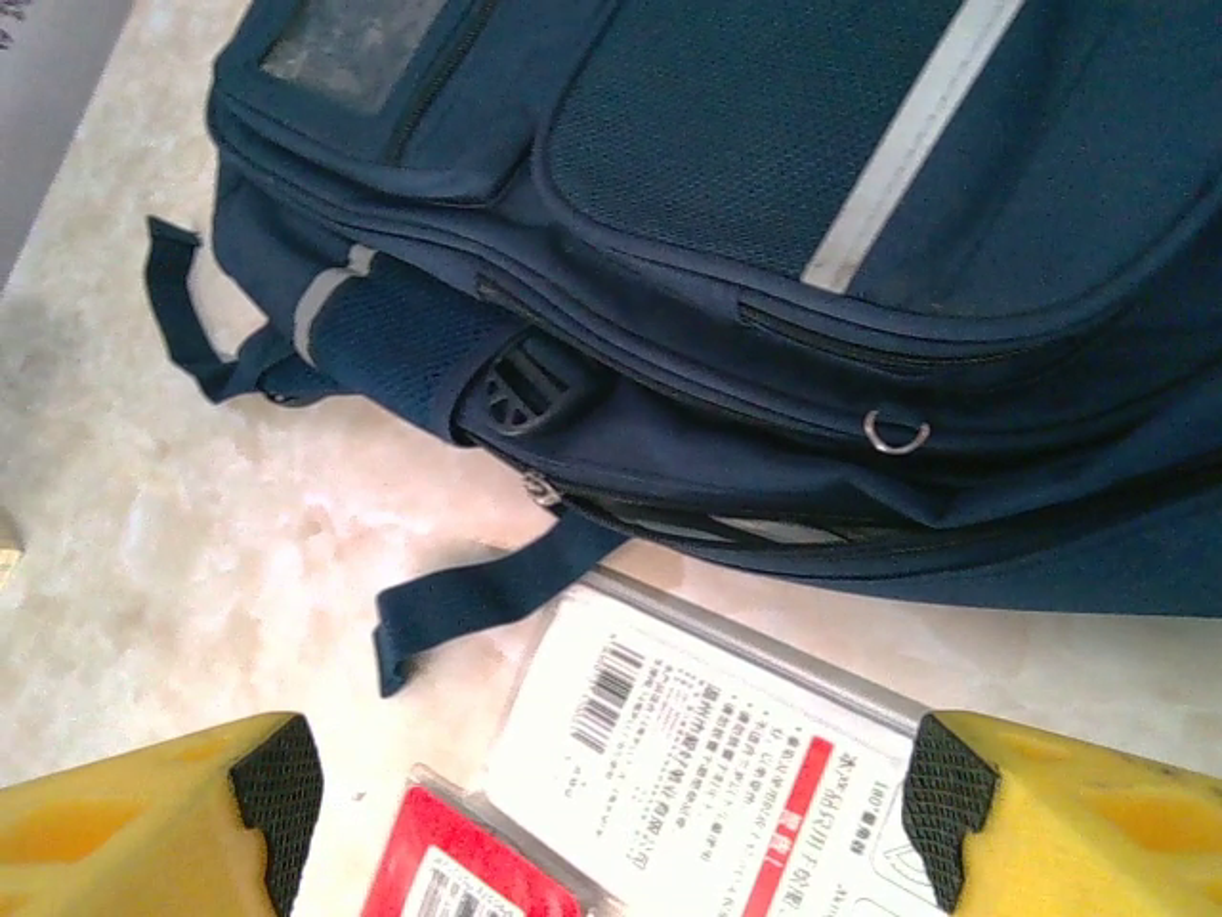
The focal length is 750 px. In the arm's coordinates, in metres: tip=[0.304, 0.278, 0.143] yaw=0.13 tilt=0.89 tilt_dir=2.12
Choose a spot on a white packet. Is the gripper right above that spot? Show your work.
White packet: pixel (707, 726)
Going straight down, the gripper lands at: (826, 739)
Error right in the picture ≈ -0.033 m
Error up in the picture ≈ 0.004 m
Picture right, in the arm's axes = (cos(yaw), sin(yaw)) = (cos(0.13), sin(0.13)) = (0.992, 0.130)
Picture up, in the arm's axes = (-sin(yaw), cos(yaw)) = (-0.130, 0.992)
Move = error right * picture right + error up * picture up = -0.033 * (0.992, 0.130) + 0.004 * (-0.130, 0.992) = (-0.033, 0.000) m
New position = tip + move = (0.304, 0.278) + (-0.033, 0.000) = (0.271, 0.278) m
Distance to move = sqrt((-0.033)^2 + 0.000^2) = 0.033 m
Lined up (within 0.02 m)? 0.033 >= 0.02, so no
